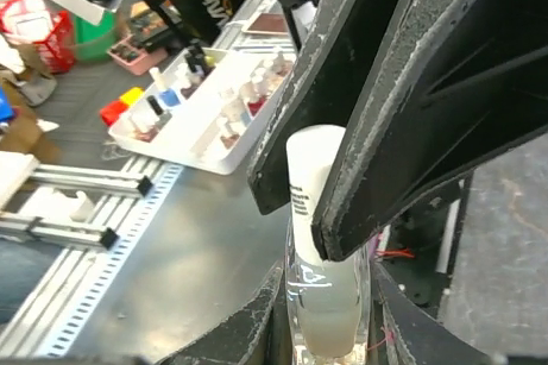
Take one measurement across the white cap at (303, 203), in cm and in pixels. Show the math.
True size ≈ 2.8 cm
Edges: (296, 248), (317, 125)
Size in pixels = √((317 − 296)² + (248 − 125)²) = 125 px
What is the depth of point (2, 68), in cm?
244.4
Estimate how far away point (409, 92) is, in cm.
8.5
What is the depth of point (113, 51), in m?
2.699
